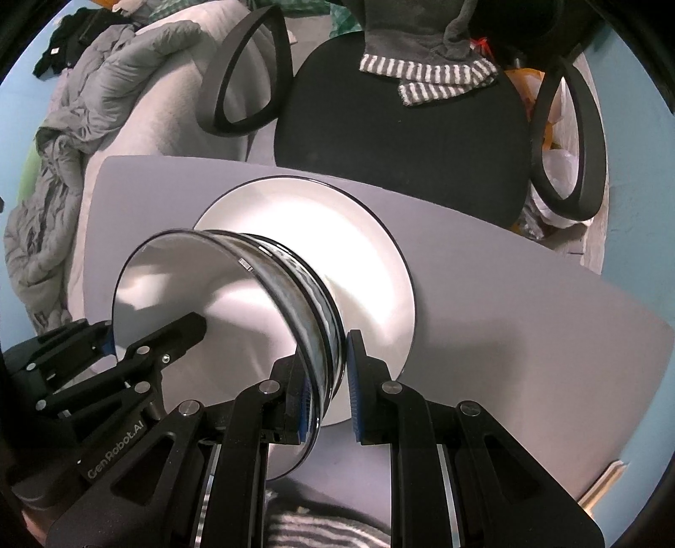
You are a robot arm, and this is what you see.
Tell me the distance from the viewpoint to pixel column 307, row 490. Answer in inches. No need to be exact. around 9 inches
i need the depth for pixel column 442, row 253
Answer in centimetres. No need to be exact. around 17 centimetres
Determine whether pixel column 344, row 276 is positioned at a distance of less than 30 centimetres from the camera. yes
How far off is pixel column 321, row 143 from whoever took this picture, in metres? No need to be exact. around 0.41 metres
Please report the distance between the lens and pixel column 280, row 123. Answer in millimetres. around 418 millimetres
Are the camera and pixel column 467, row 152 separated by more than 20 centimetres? yes
